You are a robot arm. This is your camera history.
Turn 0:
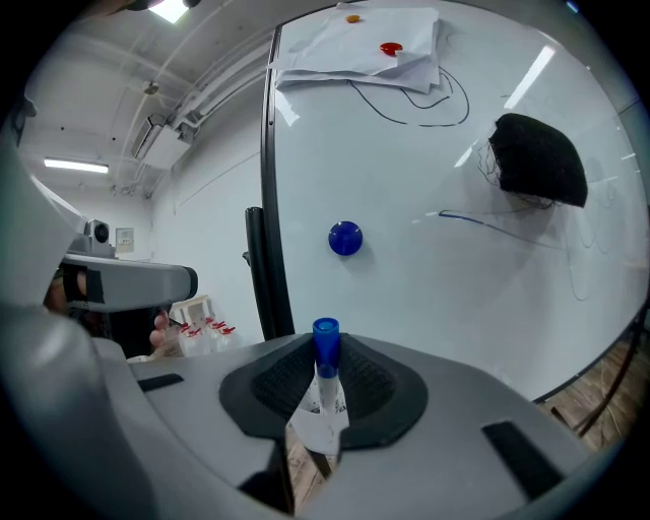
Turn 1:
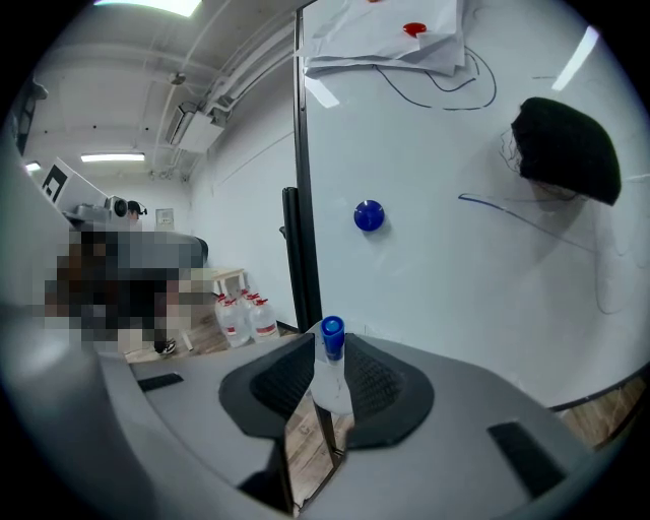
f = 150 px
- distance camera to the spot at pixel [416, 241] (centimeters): 12.7
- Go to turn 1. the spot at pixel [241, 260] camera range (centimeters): 203.0
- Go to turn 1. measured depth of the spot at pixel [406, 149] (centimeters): 11.4
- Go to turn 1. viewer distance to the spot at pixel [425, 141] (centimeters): 10.4
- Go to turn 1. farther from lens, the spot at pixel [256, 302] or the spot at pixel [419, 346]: spot at pixel [256, 302]
